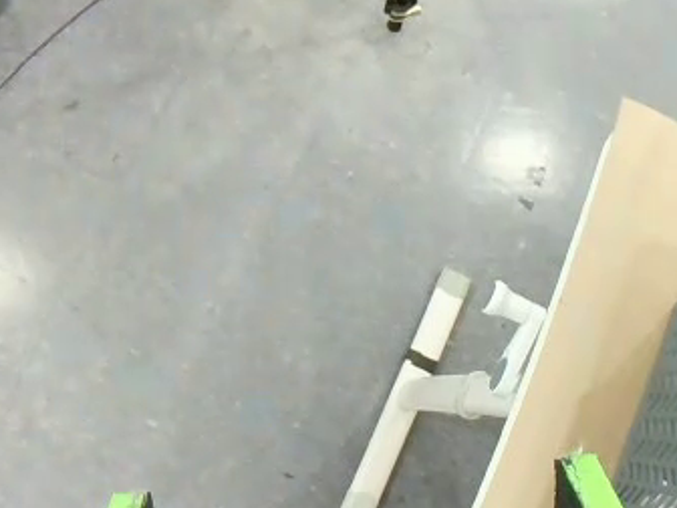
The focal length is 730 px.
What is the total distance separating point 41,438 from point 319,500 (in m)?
0.545

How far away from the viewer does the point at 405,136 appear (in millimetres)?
1462

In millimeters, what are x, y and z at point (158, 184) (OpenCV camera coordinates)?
(-352, -136, 1393)

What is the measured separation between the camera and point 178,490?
1.298m

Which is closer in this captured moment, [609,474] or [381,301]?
[609,474]

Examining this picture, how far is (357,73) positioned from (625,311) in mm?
1048

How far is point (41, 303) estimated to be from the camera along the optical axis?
4.366ft

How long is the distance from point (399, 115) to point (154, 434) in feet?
2.600

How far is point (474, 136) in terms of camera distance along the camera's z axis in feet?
4.856

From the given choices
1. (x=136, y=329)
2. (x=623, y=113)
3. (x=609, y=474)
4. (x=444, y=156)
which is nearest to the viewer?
(x=609, y=474)

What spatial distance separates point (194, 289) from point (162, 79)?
43.5 centimetres

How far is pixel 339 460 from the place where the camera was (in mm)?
1341

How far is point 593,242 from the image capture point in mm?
539

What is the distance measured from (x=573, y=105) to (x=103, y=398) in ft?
3.761

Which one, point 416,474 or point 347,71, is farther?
point 347,71

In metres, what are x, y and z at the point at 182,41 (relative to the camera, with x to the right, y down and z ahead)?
(-0.326, -0.441, 1.451)

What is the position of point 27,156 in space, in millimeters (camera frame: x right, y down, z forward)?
(-629, -199, 1378)

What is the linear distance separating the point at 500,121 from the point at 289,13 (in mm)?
501

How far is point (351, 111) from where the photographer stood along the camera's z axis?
145.9 cm

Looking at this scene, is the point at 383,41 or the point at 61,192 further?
the point at 383,41

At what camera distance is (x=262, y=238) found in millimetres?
1395

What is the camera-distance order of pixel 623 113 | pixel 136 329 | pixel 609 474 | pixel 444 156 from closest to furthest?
1. pixel 609 474
2. pixel 623 113
3. pixel 136 329
4. pixel 444 156

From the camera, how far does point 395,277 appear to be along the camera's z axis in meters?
1.410
